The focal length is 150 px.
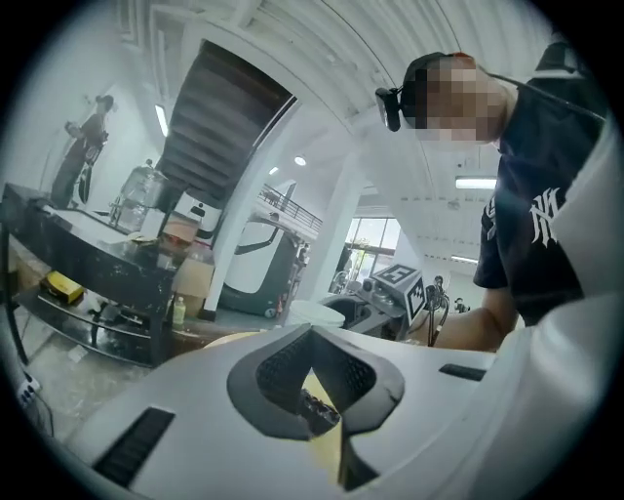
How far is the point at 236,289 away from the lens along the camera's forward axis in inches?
53.27

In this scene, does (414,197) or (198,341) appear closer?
(198,341)

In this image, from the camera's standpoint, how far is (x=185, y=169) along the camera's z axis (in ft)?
5.855

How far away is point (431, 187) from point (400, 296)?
8.926 feet

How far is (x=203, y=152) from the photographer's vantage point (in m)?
1.654

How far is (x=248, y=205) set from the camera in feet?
3.609

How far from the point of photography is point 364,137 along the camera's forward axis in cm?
157.9

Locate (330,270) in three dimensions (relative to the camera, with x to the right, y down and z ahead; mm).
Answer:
(176, 209, 1462)

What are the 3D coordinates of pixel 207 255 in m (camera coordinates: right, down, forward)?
(-1.018, 0.050, 1.251)

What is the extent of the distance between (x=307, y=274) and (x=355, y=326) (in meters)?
1.344

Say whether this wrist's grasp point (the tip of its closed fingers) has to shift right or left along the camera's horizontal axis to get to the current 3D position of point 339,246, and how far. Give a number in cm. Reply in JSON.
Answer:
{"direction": "right", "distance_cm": 27.2}

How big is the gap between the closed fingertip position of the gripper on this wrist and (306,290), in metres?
1.377

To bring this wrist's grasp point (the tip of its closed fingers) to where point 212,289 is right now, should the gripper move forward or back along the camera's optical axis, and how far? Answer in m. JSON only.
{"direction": "forward", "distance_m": 0.905}

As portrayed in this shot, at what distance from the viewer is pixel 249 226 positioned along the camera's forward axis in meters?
1.443

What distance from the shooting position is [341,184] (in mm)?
1612

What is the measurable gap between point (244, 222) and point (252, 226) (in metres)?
0.348

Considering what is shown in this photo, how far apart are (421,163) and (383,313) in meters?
2.400

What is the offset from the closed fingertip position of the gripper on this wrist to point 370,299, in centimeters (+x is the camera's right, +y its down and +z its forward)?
(8.8, 2.7, 11.6)

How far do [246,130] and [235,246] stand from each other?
1.616m

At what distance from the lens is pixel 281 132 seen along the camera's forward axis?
1154 mm

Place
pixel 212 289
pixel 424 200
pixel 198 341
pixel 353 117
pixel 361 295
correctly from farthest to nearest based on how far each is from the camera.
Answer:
pixel 424 200 → pixel 353 117 → pixel 212 289 → pixel 198 341 → pixel 361 295

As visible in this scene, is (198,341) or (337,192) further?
(337,192)

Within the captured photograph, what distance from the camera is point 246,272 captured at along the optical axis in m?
1.393

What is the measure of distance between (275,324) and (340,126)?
2.317 meters

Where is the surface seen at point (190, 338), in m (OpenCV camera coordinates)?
(-0.848, 0.614, 0.761)

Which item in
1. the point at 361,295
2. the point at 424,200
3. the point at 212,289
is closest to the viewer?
the point at 361,295

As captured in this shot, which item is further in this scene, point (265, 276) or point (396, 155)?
point (396, 155)
